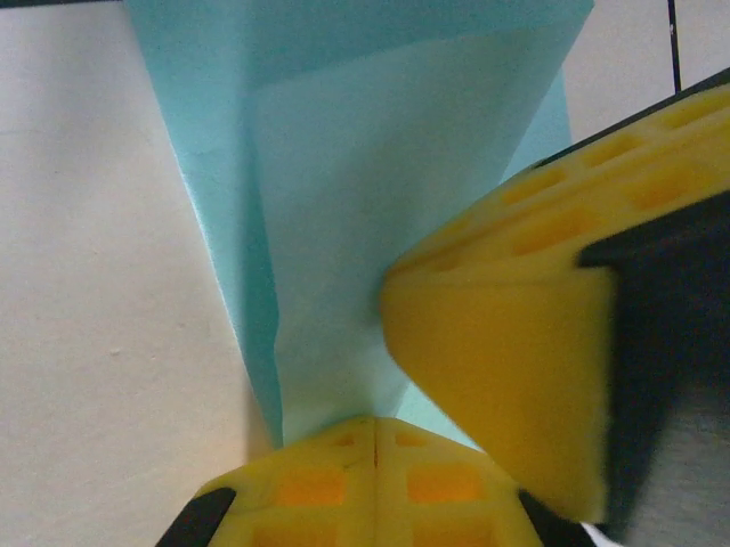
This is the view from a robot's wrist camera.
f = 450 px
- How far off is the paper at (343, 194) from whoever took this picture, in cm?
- around 8.7 centimetres
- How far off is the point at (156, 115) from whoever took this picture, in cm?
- around 7.0 centimetres
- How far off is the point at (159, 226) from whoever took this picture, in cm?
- around 7.2 centimetres
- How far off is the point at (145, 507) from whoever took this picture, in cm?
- around 7.4 centimetres
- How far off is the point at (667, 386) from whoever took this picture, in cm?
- around 4.2 centimetres
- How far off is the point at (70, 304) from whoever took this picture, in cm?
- around 6.6 centimetres
